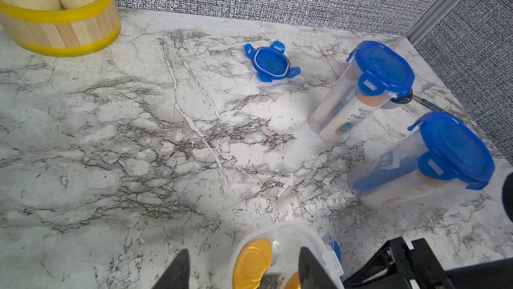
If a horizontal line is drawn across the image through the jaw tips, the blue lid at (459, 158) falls above it.
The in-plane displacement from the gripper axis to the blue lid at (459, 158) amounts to 23.2 cm to the right and 2.6 cm down.
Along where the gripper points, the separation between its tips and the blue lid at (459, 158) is 12.4 cm.
